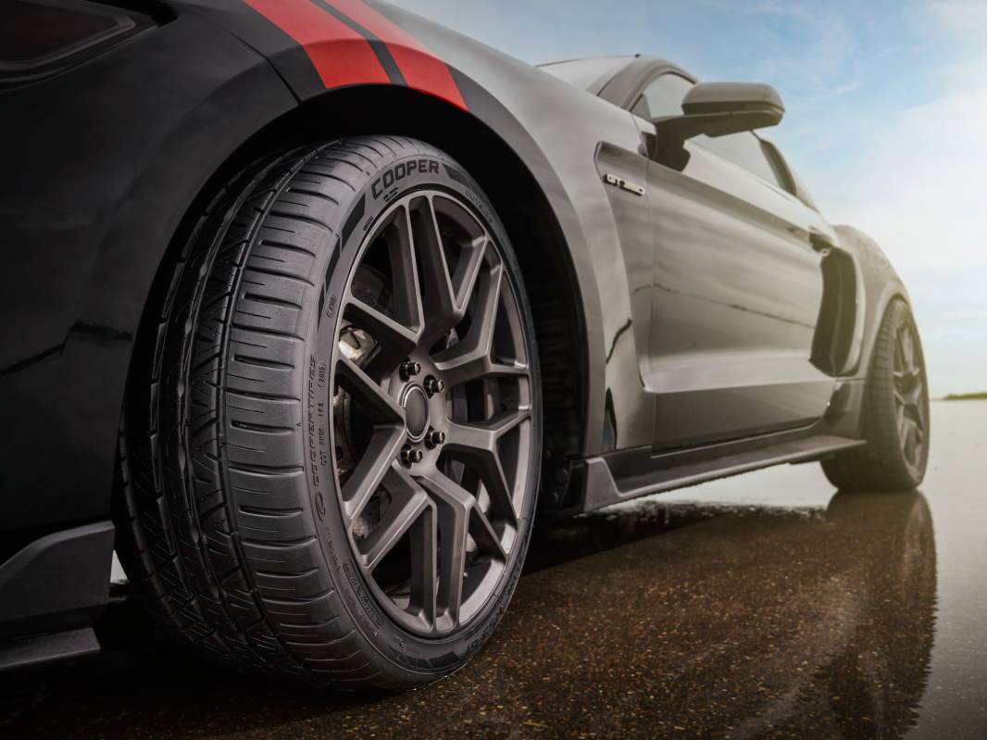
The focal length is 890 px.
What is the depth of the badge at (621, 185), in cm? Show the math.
Edges: (602, 176), (645, 193)
Real size: about 8.0 cm
Size in pixels = sqrt((645 - 602)^2 + (193 - 176)^2) = 46 px
Distance = focal length * real size / size in pixels = 890 * 8.0 / 46 = 154.8 cm
